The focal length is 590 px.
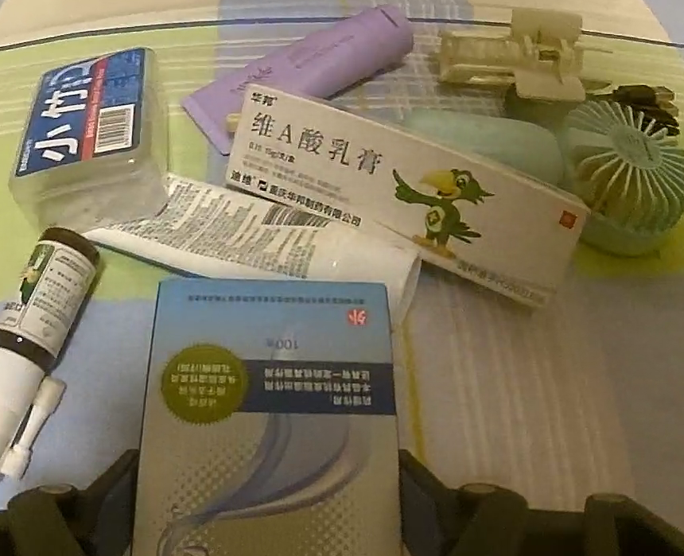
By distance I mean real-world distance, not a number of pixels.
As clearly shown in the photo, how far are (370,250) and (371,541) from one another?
9.5cm

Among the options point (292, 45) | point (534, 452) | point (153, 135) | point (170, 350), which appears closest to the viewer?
point (170, 350)

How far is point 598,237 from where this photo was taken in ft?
0.747

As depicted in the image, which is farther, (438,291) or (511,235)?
(438,291)

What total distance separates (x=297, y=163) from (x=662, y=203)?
144mm

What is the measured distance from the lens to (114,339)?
19.5 centimetres

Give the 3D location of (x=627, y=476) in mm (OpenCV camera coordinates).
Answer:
(101, 66, 182)

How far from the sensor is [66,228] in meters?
0.206

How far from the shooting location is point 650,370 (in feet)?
0.670

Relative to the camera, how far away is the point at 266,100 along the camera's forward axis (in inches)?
8.10

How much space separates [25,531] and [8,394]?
0.342 feet

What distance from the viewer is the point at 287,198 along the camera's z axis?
21.4cm

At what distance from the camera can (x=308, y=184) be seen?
20.9cm

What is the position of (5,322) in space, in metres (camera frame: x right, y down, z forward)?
(-0.108, 0.013, 0.170)

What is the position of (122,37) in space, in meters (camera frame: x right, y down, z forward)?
(-0.117, -0.134, 0.291)

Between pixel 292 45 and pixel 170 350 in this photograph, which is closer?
pixel 170 350

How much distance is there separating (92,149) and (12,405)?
93mm

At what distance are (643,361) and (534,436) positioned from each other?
2.30 inches

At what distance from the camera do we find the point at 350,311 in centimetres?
15.3

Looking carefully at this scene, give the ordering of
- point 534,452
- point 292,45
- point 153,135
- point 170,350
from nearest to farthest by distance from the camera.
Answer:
point 170,350 → point 534,452 → point 153,135 → point 292,45

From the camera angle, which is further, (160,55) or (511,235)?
(160,55)

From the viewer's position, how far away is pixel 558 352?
0.675ft

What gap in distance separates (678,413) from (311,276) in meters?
0.148
